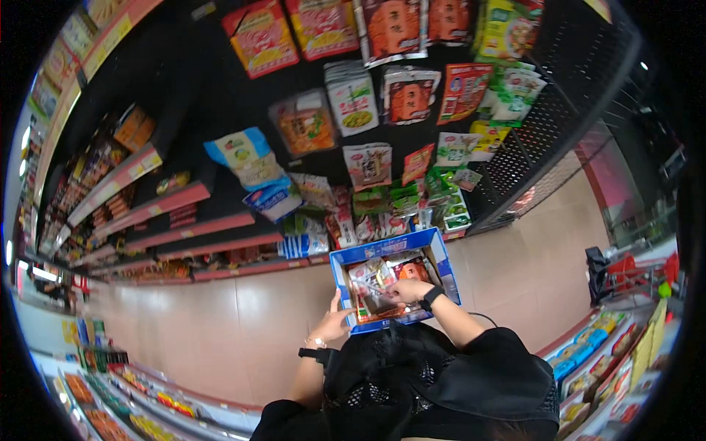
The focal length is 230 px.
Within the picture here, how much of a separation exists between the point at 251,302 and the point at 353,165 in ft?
3.61

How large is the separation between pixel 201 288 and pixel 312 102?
1530 millimetres

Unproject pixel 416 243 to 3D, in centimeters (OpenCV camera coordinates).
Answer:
(20.0, 6.6, 64.4)

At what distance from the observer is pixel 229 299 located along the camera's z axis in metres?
1.32

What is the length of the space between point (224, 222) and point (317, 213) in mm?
581

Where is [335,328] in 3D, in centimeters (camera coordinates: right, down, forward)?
(-3.0, 24.6, 47.4)

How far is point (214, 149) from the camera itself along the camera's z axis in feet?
1.44

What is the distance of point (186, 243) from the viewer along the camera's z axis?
981 mm

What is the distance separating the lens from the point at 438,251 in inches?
23.69

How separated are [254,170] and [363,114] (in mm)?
296

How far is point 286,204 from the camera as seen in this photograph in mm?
799

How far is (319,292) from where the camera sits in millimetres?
1207

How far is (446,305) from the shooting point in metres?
0.40

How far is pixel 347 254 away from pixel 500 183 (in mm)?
737

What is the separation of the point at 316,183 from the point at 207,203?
1.227ft

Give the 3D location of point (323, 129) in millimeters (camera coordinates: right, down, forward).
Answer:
(-62, -225, 528)

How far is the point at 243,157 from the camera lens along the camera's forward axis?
47.2 centimetres

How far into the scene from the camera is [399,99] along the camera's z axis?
1.579 feet
